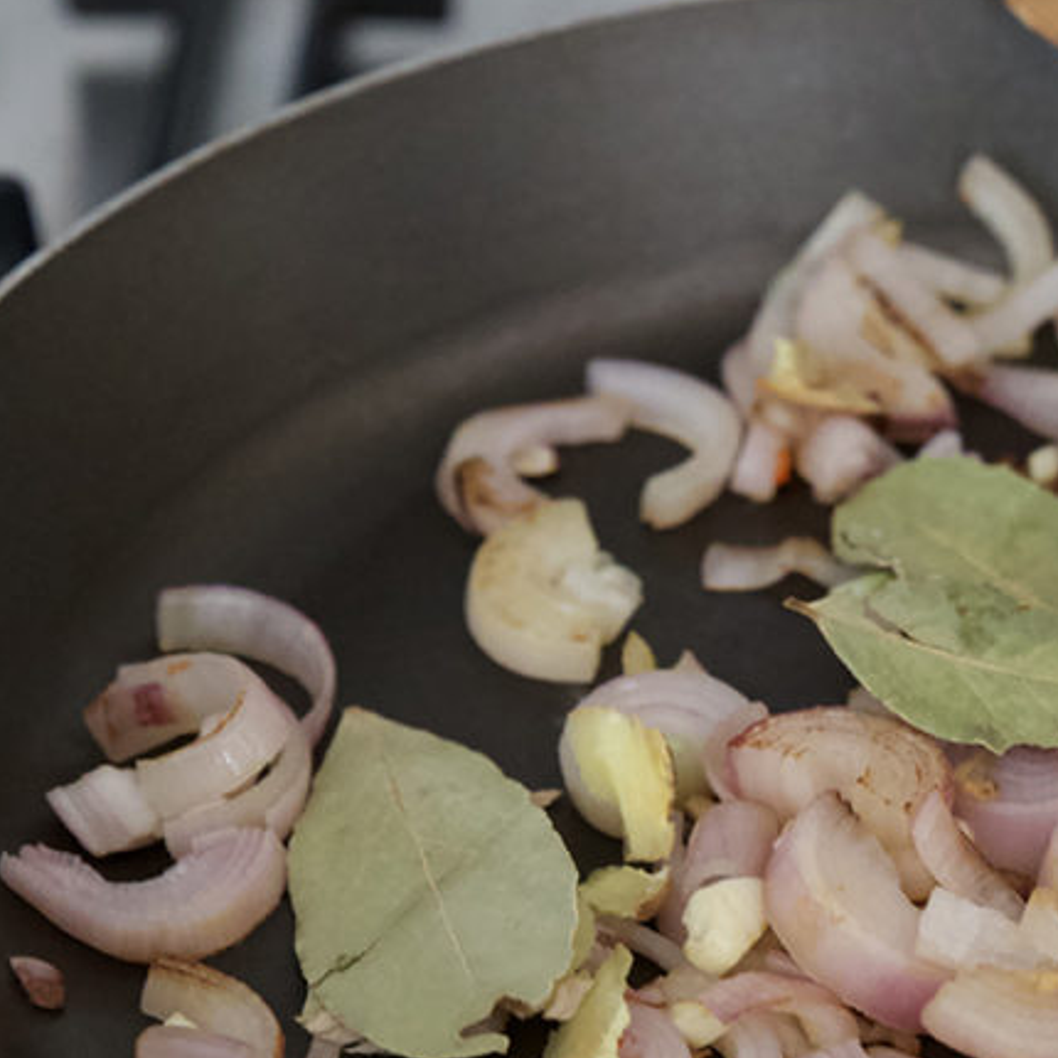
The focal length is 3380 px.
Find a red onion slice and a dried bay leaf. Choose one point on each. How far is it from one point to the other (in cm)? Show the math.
Red onion slice: pixel (161, 901), depth ≈ 42.0 cm
Dried bay leaf: pixel (1019, 621), depth ≈ 43.3 cm
Difference across the image ≈ 11.3 cm
Depth difference = 43.3 - 42.0 = 1.3 cm
Distance = √(difference across the image² + depth difference²) = √(11.3² + 1.3²) = 11.4 cm
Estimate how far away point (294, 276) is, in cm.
48.7
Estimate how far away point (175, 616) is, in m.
0.457
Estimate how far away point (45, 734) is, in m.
0.445
